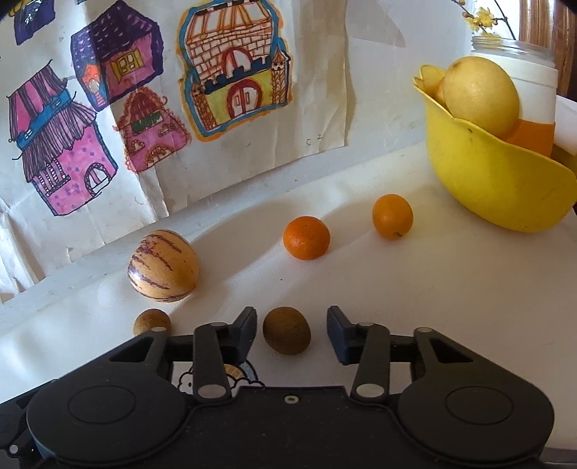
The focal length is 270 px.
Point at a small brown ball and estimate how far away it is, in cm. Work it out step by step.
Position in the image: (285, 328)
Endpoints: (286, 306), (286, 354)
Apparent size = 354 - 306 = 48 px
True size ≈ 2.8 cm
Depth = focal length · true size / apparent size = 270 · 2.8 / 48 = 15.8 cm
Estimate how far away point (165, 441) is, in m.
0.038
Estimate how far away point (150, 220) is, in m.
0.195
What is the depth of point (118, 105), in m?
0.130
